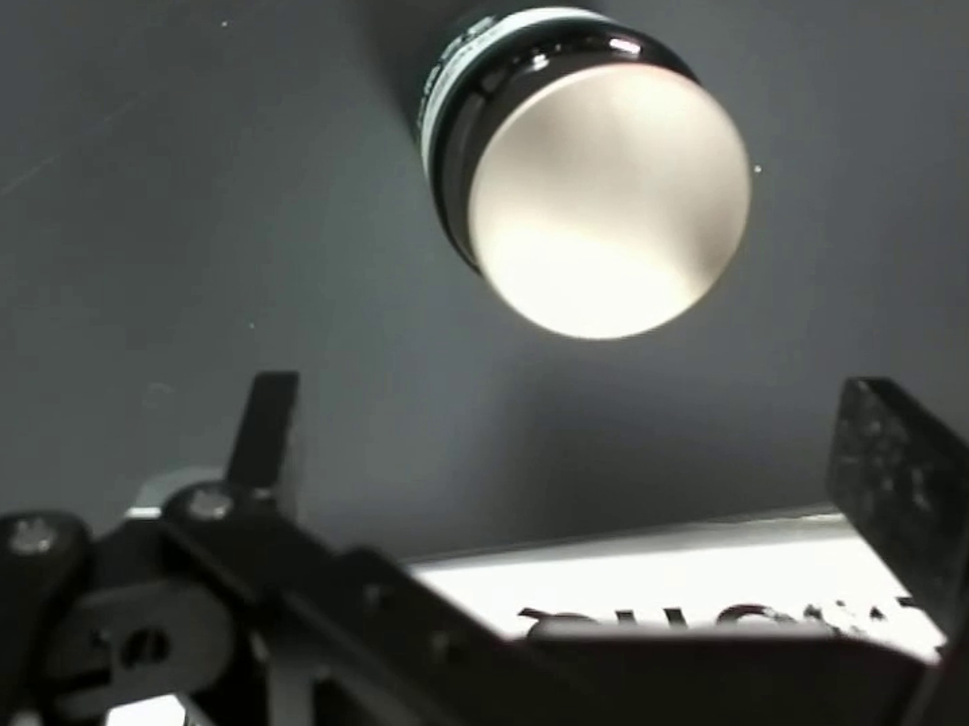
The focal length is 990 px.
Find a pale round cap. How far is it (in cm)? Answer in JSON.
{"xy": [608, 197], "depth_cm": 18.6}
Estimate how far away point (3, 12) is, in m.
0.282
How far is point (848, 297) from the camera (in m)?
0.323
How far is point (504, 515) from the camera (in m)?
0.351
